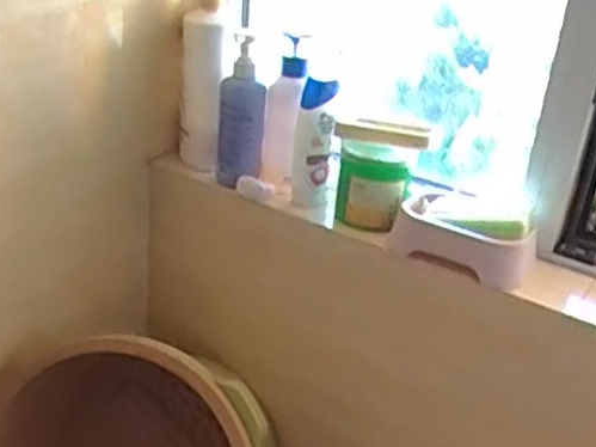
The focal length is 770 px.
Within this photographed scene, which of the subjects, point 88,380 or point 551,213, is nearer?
point 551,213

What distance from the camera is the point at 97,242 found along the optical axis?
1.19 metres

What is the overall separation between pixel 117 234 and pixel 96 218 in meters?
0.04

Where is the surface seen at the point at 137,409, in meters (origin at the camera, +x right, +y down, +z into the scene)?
(-0.221, 0.256, 1.050)

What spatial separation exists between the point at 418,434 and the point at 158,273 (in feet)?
1.58

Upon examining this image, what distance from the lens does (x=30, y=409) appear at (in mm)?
984

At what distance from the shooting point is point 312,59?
985 mm

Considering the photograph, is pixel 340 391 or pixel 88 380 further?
pixel 340 391

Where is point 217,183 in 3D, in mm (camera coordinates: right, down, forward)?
(-113, -57, 1078)

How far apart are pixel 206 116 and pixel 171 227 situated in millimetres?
189

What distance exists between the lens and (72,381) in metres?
0.99

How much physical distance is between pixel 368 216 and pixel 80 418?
46.9 cm

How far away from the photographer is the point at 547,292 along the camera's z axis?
86.8cm

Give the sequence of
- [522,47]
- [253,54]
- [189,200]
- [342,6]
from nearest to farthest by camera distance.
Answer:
[253,54]
[189,200]
[342,6]
[522,47]

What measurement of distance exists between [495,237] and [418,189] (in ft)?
0.44

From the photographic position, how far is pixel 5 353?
100.4 centimetres

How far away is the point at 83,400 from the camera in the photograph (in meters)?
1.01

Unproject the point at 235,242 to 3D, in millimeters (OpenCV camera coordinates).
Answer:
(-91, 27, 1124)

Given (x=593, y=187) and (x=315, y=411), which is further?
(x=315, y=411)

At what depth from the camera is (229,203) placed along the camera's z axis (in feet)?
3.55

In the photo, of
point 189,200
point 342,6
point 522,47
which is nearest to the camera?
point 189,200

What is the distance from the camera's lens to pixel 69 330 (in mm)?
1057

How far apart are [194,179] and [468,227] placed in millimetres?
398
